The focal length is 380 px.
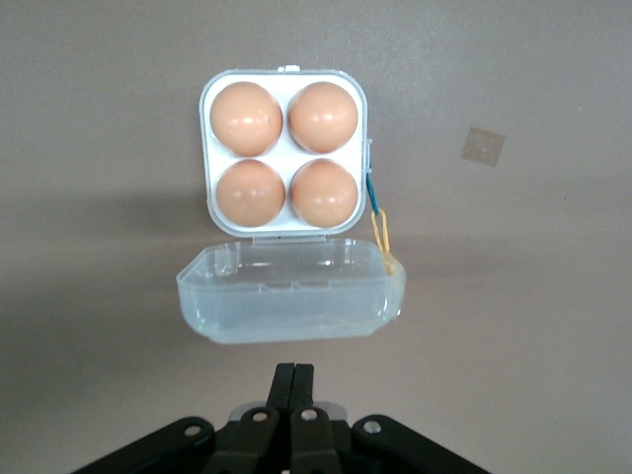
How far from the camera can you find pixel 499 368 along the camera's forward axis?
1.118 feet

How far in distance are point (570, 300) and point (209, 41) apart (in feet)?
1.152

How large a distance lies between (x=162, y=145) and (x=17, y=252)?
0.426ft

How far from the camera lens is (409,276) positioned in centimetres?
30.7

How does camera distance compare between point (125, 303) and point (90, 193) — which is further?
point (125, 303)

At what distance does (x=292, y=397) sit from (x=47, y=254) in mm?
236

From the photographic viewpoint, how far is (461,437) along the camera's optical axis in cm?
35.7

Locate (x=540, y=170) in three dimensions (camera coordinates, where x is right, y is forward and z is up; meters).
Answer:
(0.172, 0.294, 0.055)

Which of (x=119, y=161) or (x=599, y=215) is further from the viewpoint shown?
(x=599, y=215)

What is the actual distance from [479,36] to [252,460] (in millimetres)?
289

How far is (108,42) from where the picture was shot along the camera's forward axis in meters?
0.241

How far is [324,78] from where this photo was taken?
23.1cm

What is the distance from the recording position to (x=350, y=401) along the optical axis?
33.3 cm

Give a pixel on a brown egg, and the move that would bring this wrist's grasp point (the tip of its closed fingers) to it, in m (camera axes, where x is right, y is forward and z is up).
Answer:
(245,117), offset (-0.030, 0.047, 0.131)

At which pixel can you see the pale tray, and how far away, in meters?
(284, 224), 0.241 meters

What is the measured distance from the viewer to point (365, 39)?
256 millimetres

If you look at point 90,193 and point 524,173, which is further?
point 524,173

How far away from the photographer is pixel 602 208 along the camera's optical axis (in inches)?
12.16

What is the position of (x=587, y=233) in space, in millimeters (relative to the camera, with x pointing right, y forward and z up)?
(222, 314, 6)
